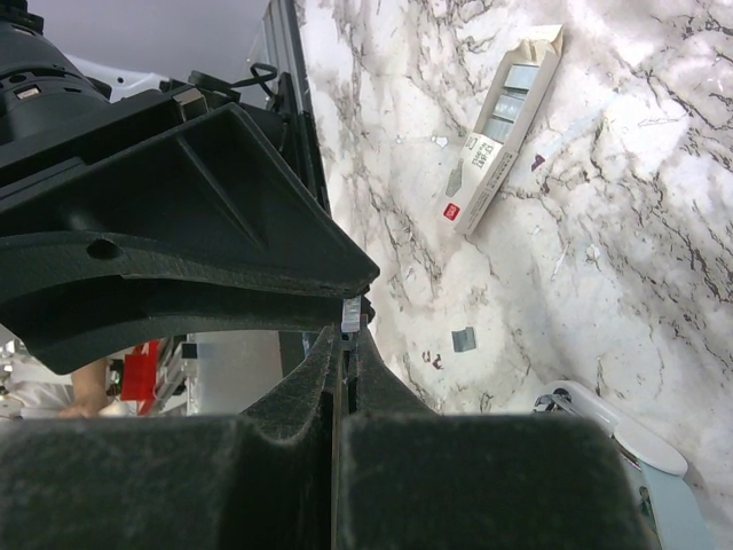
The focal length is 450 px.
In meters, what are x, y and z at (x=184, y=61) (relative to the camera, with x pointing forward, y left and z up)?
(0.749, 0.312, 0.365)

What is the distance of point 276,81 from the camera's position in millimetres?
616

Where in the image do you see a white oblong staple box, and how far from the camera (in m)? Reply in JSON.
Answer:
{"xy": [504, 127], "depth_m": 0.255}

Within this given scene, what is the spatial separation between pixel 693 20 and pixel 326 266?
18.6 centimetres

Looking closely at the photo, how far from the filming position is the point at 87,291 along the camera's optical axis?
0.529 ft

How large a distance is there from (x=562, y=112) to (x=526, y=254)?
3.00 inches

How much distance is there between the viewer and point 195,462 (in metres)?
0.032

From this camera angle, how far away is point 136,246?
0.131 meters

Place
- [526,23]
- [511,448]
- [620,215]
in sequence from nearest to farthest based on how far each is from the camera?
[511,448] → [620,215] → [526,23]

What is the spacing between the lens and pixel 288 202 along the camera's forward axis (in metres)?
0.154

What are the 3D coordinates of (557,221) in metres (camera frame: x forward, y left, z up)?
(0.230, -0.096, 0.029)

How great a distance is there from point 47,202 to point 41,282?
0.078ft

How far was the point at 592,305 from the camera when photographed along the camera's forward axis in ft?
0.685

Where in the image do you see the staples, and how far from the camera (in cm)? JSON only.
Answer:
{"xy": [353, 313], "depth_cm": 14.5}

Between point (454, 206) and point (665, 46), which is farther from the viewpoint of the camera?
point (454, 206)

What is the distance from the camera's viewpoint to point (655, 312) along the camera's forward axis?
0.186 meters

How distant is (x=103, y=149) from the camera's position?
0.149 m

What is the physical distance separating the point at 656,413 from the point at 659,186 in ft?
0.311

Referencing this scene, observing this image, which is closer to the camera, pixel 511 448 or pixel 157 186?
pixel 511 448
